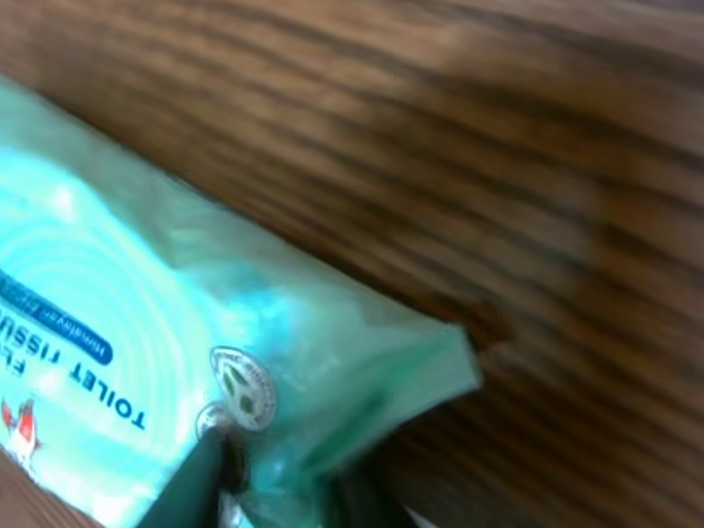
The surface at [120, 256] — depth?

97 mm

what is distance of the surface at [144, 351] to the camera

96 mm

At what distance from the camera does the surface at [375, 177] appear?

95 mm

